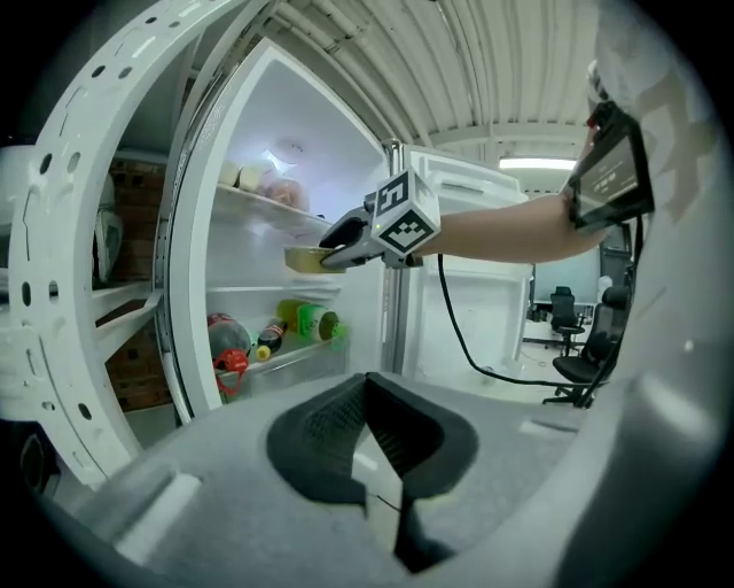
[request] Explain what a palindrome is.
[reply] A palindrome is a word or phrase that reads the same forwards and backwards.
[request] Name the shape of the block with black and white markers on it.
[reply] A cube
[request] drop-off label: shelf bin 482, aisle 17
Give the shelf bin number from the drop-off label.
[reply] The shelf bin number is 482.
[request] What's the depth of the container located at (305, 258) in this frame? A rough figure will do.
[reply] 285 mm
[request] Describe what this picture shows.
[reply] An arm with a gripper reaches into an open fridge stocked with food and drinks, seen past the jaws of another gripper.
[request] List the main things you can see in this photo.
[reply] Fridge, bottles, gripper, arm, office chairs
